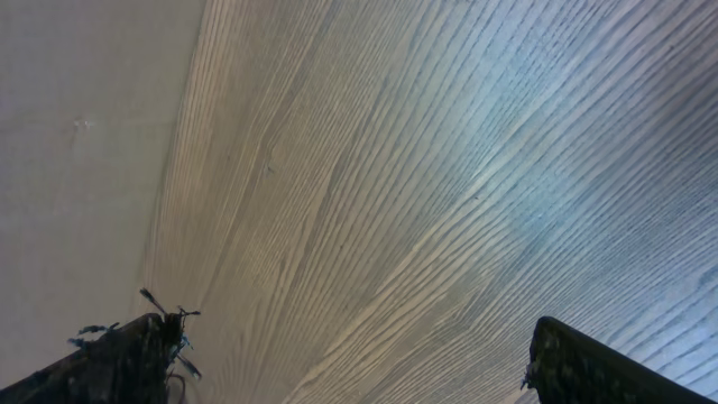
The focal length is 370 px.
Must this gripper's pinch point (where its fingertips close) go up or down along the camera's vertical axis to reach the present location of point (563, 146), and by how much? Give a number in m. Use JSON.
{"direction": "up", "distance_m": 0.076}

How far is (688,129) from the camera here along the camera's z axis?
23.9cm

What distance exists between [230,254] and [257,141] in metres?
0.186

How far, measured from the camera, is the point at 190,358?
27.01 inches

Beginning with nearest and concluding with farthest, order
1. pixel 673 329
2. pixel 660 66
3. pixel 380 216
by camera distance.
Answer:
pixel 660 66 → pixel 673 329 → pixel 380 216

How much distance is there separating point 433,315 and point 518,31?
27.3cm

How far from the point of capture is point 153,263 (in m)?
0.667

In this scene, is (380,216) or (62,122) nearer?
(380,216)

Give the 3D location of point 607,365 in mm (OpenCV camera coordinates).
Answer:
(48, 31, 68)

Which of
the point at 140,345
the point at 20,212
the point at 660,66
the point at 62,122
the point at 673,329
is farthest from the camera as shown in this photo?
the point at 20,212

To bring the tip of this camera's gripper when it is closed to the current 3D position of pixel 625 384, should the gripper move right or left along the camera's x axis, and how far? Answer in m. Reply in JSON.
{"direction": "right", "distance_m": 0.048}

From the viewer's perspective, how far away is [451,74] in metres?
0.309

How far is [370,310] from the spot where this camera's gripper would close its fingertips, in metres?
0.340

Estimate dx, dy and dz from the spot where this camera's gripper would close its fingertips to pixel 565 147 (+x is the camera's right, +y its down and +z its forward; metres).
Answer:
(0.162, -0.075, 0.183)

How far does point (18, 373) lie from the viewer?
65.5 cm

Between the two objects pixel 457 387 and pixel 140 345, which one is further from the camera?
pixel 457 387

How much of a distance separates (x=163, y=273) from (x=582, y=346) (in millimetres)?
711

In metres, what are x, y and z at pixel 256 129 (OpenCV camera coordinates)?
(-0.122, -0.086, 0.445)

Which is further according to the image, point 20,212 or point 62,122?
point 20,212

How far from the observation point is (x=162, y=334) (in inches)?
3.49

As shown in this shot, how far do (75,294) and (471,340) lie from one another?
654mm

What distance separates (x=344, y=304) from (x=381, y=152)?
0.195 meters

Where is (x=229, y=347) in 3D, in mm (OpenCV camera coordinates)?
(-210, 244, 602)

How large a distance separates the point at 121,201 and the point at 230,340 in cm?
27.8

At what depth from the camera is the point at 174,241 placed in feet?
1.998

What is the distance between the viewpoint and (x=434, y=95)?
32.1 cm

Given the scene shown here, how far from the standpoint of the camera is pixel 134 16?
392 millimetres
